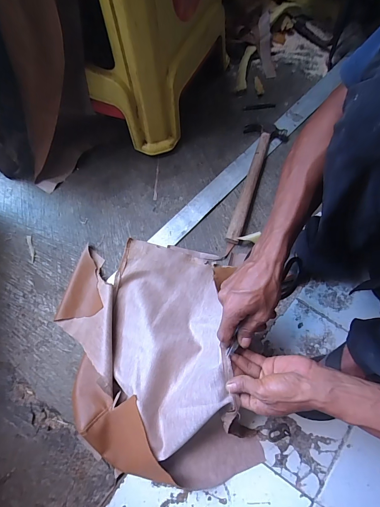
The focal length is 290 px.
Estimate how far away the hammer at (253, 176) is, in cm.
68.1
